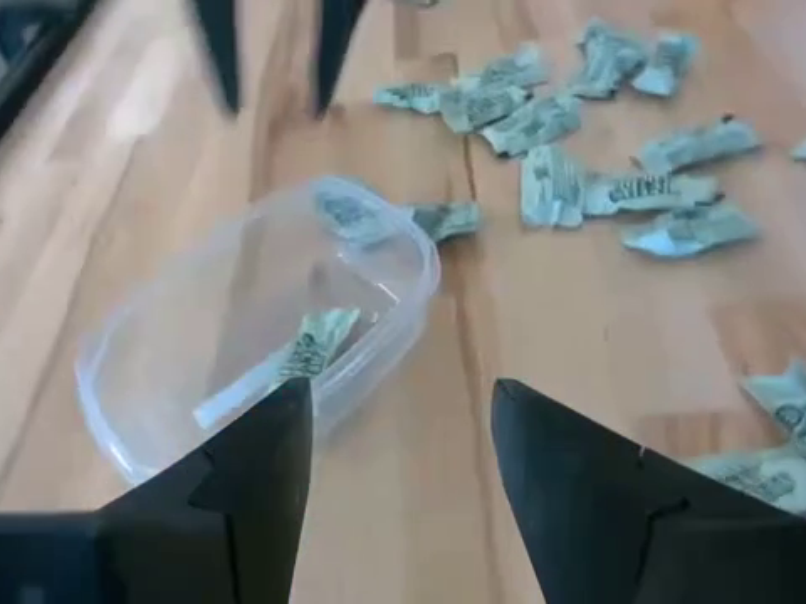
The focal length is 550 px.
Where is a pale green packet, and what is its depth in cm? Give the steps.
Position in the image: (687, 232)
Edges: (629, 248), (746, 214)
Apparent span = sqrt((746 - 629)**2 + (248 - 214)**2) = 122 px
True span ~ 5.4 cm
Distance = focal length * true span / apparent span = 550 * 5.4 / 122 = 24.3 cm
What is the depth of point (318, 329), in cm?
25.2
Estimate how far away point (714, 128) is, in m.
0.280
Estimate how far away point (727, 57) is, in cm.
32.0
